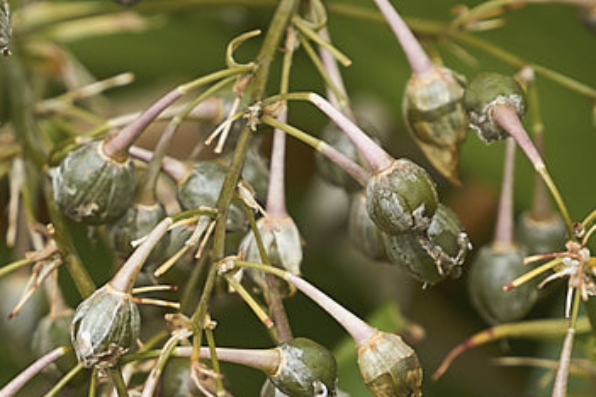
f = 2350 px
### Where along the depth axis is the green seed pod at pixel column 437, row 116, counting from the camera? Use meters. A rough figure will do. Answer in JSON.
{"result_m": 0.25}

